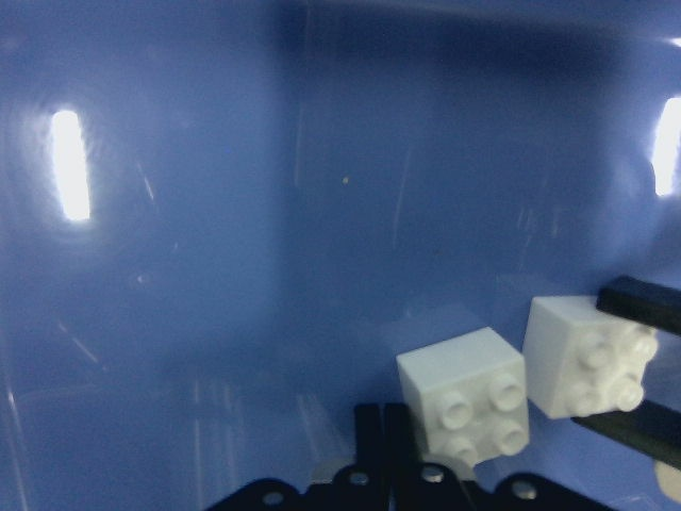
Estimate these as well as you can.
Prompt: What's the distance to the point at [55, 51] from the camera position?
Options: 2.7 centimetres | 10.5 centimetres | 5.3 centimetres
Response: 10.5 centimetres

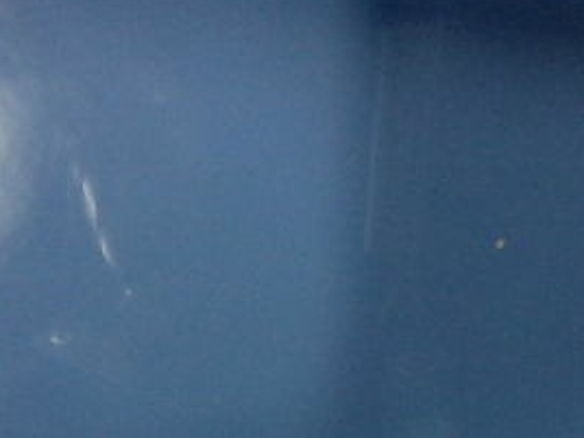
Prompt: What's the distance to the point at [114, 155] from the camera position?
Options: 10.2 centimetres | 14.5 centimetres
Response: 14.5 centimetres

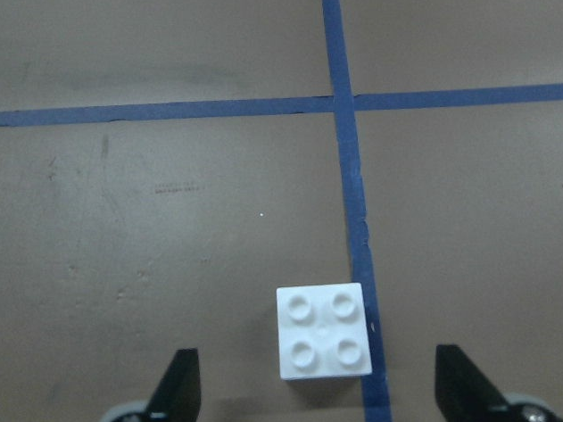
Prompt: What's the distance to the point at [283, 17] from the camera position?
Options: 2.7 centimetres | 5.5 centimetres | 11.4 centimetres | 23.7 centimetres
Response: 23.7 centimetres

